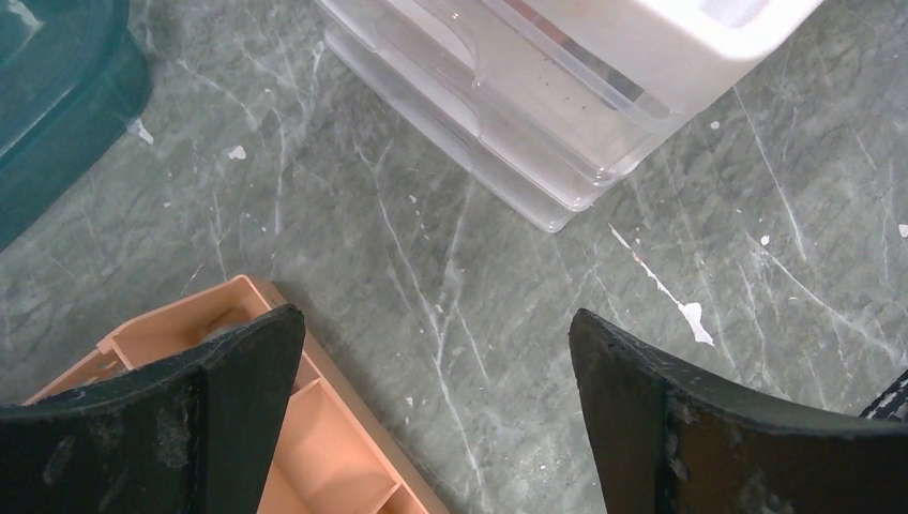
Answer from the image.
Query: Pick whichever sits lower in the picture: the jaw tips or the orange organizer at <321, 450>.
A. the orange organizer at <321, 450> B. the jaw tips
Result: A. the orange organizer at <321, 450>
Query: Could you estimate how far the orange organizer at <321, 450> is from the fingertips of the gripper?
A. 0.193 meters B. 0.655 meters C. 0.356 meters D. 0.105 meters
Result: A. 0.193 meters
